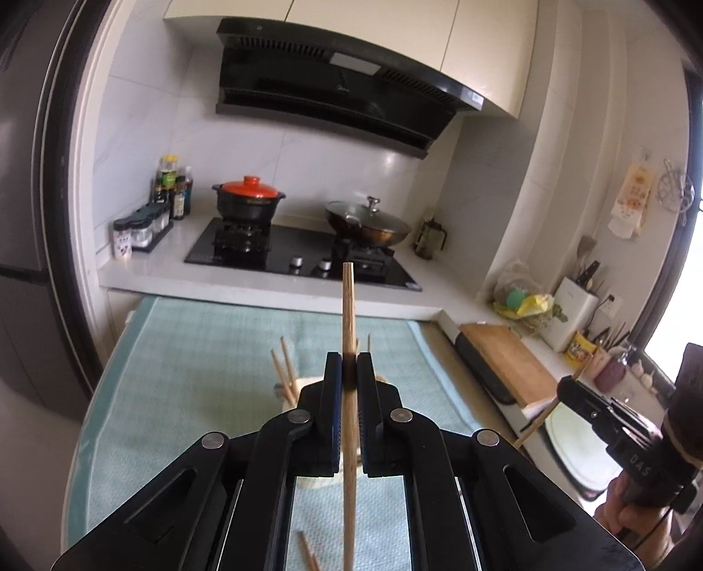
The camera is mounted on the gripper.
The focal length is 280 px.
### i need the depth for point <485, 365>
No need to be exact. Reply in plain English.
From the viewpoint of this photo, point <485, 365> is 65 centimetres away.

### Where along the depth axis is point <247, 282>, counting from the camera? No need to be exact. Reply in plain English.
Point <247, 282> appears at a camera distance of 70 centimetres.

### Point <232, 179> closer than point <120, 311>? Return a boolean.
False

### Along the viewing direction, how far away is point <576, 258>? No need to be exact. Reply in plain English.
As far as I can tell, point <576, 258> is 83 centimetres from the camera.

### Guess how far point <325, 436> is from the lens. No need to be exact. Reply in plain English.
The camera is separated from point <325, 436> by 7 centimetres.

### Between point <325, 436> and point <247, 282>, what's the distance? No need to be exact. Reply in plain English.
The vector from point <325, 436> to point <247, 282> has a length of 68 centimetres.

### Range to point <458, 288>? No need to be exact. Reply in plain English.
The z-distance from the camera to point <458, 288> is 107 centimetres.

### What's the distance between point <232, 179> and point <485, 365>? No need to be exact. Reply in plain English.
Between point <232, 179> and point <485, 365>, the distance is 115 centimetres.

